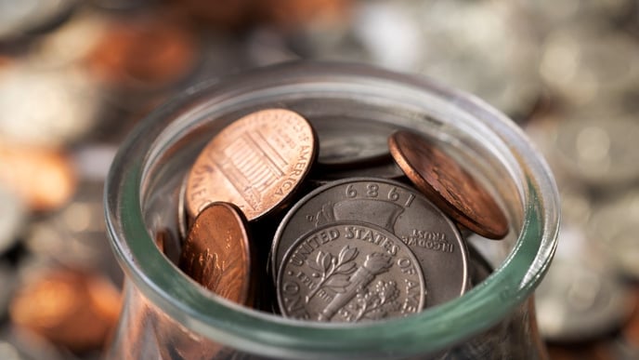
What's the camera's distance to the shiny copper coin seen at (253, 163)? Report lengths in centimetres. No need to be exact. About 16 cm.
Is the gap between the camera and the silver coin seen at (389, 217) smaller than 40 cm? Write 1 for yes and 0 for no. 1
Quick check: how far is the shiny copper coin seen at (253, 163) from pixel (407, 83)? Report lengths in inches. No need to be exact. About 1 in.
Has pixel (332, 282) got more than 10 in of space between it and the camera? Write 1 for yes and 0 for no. 0
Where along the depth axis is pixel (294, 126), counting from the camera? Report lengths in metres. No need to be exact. About 0.16 m.
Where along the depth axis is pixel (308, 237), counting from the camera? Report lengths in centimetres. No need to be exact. About 15 cm.
